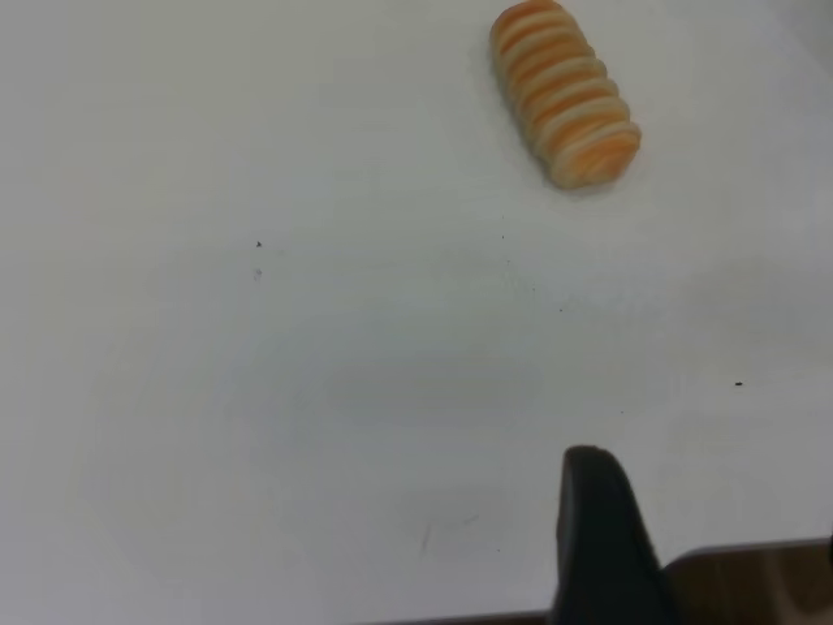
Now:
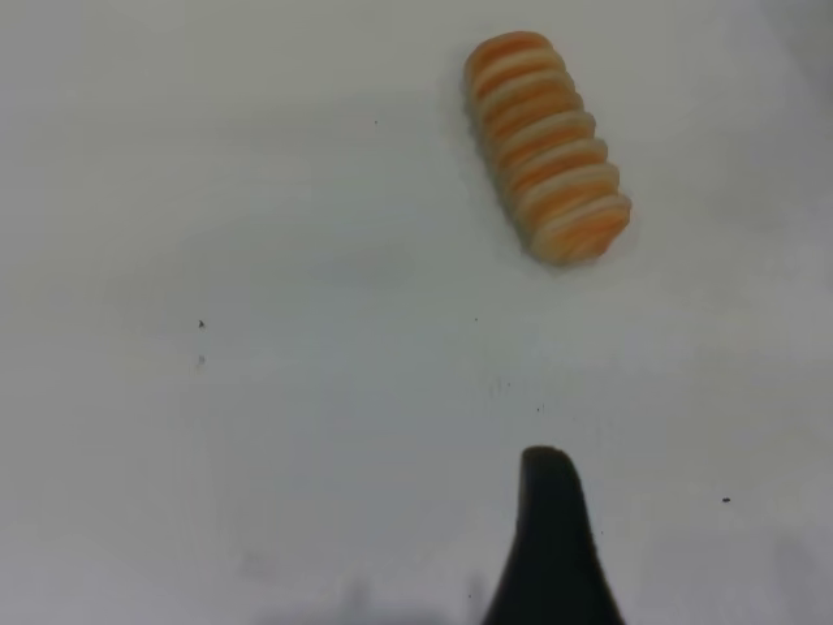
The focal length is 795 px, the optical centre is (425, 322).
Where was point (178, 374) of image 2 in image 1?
[240, 286]
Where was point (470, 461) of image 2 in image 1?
[501, 355]
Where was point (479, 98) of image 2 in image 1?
[502, 53]
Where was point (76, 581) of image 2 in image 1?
[148, 454]
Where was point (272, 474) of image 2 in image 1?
[323, 366]
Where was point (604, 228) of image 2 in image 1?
[617, 149]
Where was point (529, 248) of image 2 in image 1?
[549, 175]
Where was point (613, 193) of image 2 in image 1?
[624, 120]
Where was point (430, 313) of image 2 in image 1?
[462, 234]
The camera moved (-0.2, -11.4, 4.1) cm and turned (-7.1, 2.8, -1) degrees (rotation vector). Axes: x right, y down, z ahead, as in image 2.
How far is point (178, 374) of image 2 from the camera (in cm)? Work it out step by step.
In image 1: (240, 286)
Lens distortion: small
With the camera's turn undone = (240, 286) rotated by (7.1, -2.8, 1) degrees = (197, 181)
Shift in y = 181 − 374 = -193 px
Pixels from centre = 181 − 322 = -141 px
Depth = (focal length × move down − pixels from centre × move ahead) / shift = (795 × (-11.4) − (-141) × 4.1) / (-193) = (-9063 − (-578.1)) / (-193) = -8484.9 / (-193) = 44.0 cm
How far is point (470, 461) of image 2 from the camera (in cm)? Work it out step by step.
In image 1: (501, 355)
Lens distortion: small
With the camera's turn undone = (501, 355) rotated by (7.1, -2.8, 1) degrees = (462, 257)
Shift in y = 257 − 461 = -204 px
Pixels from centre = 257 − 322 = -65 px
Depth = (focal length × move down − pixels from centre × move ahead) / shift = (795 × (-11.4) − (-65) × 4.1) / (-204) = (-9063 − (-266.5)) / (-204) = -8796.5 / (-204) = 43.1 cm
